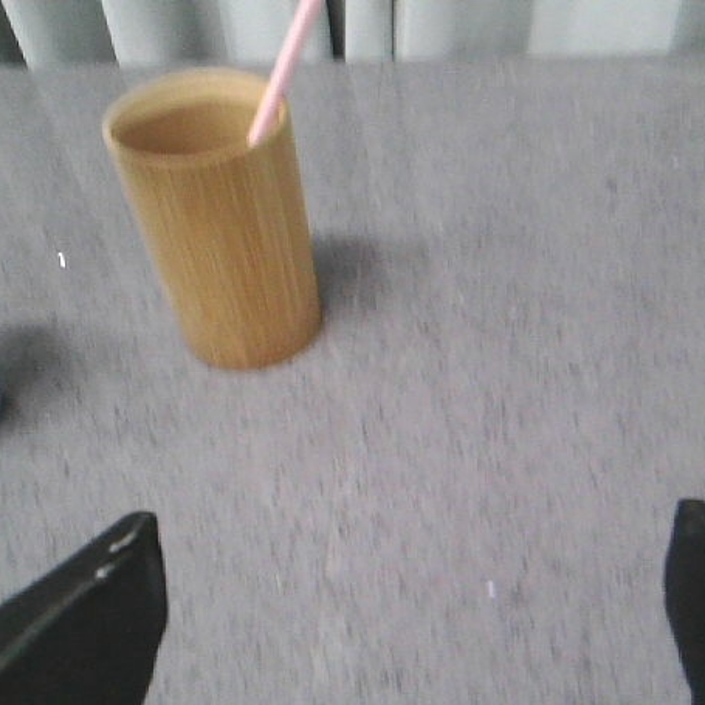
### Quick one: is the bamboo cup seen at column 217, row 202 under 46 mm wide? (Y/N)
N

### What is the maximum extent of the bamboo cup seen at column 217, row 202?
About 150 mm

